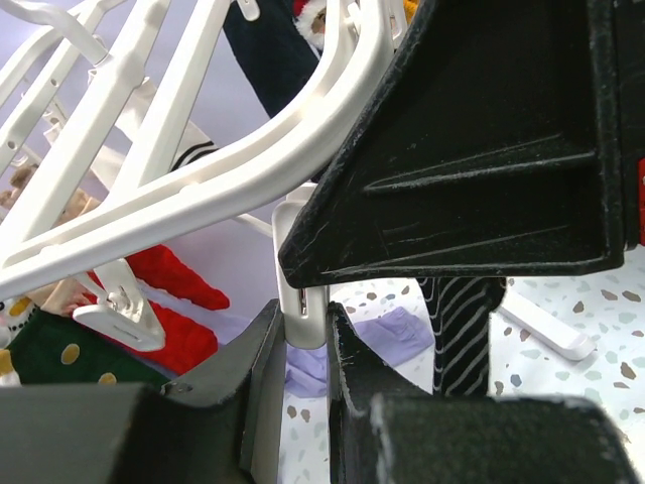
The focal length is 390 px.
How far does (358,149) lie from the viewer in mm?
92

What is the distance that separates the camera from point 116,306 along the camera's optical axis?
169 millimetres

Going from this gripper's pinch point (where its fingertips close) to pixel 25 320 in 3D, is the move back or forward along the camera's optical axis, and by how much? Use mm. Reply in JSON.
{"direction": "forward", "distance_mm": 175}

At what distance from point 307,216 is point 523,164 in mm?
52

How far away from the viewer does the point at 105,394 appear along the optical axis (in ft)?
0.11

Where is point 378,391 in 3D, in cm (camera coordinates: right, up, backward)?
(0.9, -2.7, -7.2)

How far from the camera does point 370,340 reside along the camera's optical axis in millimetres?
544

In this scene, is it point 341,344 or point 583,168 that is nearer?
point 583,168

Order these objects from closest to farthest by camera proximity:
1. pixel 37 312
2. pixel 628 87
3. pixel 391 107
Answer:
pixel 628 87 → pixel 391 107 → pixel 37 312

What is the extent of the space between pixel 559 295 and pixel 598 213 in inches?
20.59

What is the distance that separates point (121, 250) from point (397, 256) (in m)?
0.08

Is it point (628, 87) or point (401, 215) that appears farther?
point (401, 215)

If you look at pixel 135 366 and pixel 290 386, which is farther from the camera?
pixel 290 386

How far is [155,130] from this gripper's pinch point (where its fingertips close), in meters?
0.09

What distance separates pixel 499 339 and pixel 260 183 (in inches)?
19.47

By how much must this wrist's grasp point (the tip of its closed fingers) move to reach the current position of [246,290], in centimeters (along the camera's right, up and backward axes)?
(-12.2, -4.7, -47.2)

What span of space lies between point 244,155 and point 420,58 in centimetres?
5.0

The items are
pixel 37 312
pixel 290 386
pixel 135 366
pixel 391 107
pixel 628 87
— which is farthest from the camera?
pixel 290 386

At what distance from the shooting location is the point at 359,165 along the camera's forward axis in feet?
0.31

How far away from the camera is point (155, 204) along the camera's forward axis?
0.11m

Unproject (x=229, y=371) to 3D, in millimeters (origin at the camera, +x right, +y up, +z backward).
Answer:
(-21, -26, -82)

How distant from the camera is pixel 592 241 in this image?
7.6cm

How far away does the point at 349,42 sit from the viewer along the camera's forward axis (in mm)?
114

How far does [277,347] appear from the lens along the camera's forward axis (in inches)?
4.14

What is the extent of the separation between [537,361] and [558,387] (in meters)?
0.04

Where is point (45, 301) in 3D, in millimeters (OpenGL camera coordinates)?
(-242, -48, -332)

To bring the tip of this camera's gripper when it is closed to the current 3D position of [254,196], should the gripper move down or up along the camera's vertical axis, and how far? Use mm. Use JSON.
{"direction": "up", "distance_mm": 37}
